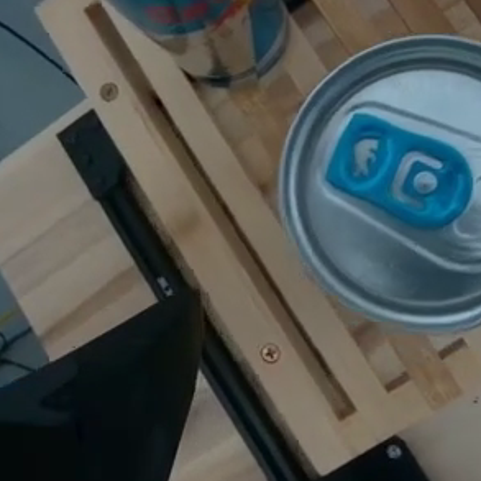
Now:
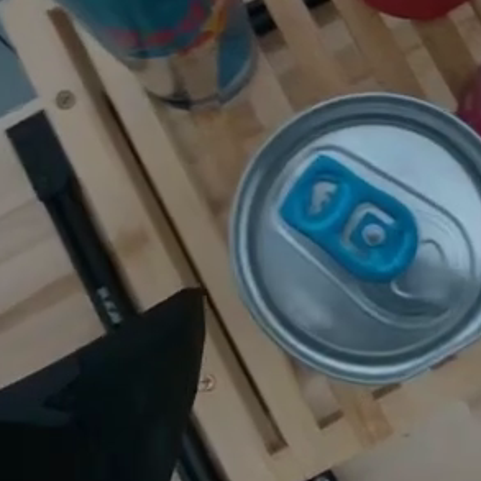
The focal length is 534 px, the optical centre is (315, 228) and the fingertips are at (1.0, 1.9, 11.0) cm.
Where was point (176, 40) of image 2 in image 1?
[209, 11]
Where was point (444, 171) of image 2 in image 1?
out of view
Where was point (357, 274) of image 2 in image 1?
[414, 224]
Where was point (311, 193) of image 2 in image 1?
[355, 153]
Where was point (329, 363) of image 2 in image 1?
[396, 317]
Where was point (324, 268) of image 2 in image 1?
[379, 224]
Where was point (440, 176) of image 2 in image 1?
out of view
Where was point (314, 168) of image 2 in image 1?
[353, 127]
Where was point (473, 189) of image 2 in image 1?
out of view
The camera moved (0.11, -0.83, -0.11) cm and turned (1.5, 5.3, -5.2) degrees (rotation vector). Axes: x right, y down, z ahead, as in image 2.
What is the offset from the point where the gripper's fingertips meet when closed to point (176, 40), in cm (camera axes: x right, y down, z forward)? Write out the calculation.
Same point in image 1: (209, 11)
Lens distortion: small
Without the rotation = (209, 11) rotated by (-1.5, -5.3, 5.2) degrees = (178, 12)
Disparity in y = 12 - 40 = -28 px
Pixels from centre = 12 - 228 = -216 px
Depth = (focal length * move down - pixels from centre * move ahead) / disparity = (534 * (-0.83) - (-216) * (-0.11)) / (-28) = (-443.22 - 23.76) / (-28) = -466.98 / (-28) = 16.7 cm
Right of the camera = (x - centre x) * depth / focal length = (176 - 315) * 16.7 / 534 = -4.3 cm
Down from the camera = (y - centre y) * depth / focal length = (40 - 228) * 16.7 / 534 = -5.9 cm
Offset = (right, down, depth) - fingertips = (-4.3, -5.9, 16.7) - (1.0, 1.9, 11.0) = (-5.3, -7.8, 5.7) cm
Between the fingers? no
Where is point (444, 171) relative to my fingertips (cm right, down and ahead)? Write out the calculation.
Same point in image 1: out of view, so can't triangulate
Estimated depth ≈ 10.5 cm
Right of the camera = (x - centre x) * depth / focal length = (444 - 315) * 10.5 / 534 = 2.5 cm
Down from the camera = (y - centre y) * depth / focal length = (171 - 228) * 10.5 / 534 = -1.1 cm
Offset = (right, down, depth) - fingertips = (2.5, -1.1, 10.5) - (1.0, 1.9, 11.0) = (1.5, -3.0, -0.5) cm
Between the fingers? no
